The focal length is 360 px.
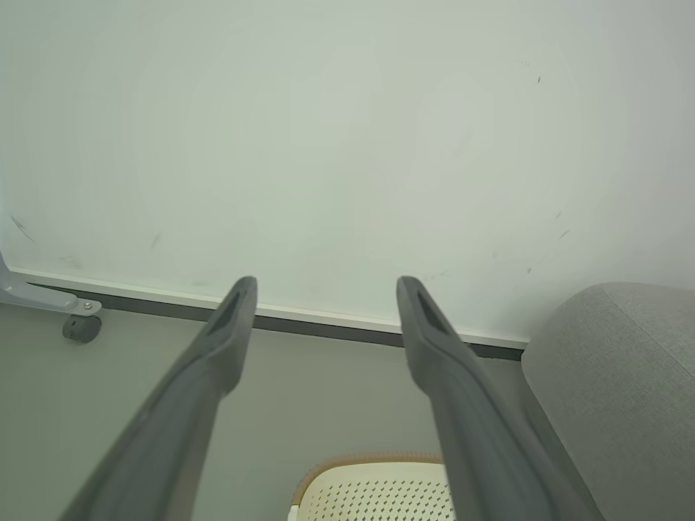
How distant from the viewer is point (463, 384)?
85 mm

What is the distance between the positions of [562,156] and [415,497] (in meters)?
0.608

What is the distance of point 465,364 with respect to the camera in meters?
0.088

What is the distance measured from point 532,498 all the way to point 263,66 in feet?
1.972

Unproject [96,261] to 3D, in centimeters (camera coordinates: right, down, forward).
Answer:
(-51.7, 0.1, 67.9)

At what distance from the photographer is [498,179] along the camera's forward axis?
0.646m

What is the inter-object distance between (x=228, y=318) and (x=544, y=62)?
653mm

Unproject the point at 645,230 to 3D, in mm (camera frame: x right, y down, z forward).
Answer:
(594, -60, 715)

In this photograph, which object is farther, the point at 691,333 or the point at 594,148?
the point at 594,148

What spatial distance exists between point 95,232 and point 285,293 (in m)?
0.393

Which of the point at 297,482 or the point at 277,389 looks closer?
the point at 297,482

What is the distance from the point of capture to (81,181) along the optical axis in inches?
23.37

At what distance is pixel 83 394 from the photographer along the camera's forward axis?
1.834 ft

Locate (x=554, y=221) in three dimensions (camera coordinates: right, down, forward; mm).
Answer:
(398, -74, 695)

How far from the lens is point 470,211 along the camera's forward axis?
0.674 m

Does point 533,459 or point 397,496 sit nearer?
point 533,459

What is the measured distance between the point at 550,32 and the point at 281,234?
1.757ft

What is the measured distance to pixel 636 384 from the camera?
48.4cm

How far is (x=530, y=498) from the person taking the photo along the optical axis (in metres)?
0.060

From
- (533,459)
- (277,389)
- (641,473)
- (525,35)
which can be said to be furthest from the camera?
(277,389)

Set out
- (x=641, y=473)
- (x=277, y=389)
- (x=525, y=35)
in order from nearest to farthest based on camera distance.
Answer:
1. (x=641, y=473)
2. (x=525, y=35)
3. (x=277, y=389)

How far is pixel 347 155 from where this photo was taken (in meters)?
0.608

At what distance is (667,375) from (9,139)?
107.0cm
